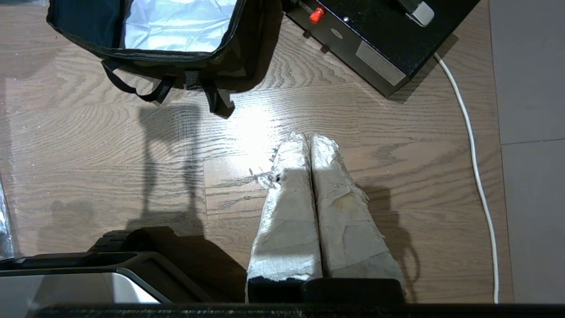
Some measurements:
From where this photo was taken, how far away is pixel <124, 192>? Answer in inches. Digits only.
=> 24.1
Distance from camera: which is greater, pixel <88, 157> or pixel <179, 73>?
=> pixel <88, 157>
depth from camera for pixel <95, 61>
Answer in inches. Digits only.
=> 24.3
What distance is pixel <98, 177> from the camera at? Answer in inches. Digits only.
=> 24.2
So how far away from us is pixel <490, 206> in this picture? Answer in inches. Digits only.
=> 22.2
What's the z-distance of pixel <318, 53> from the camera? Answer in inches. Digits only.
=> 23.3
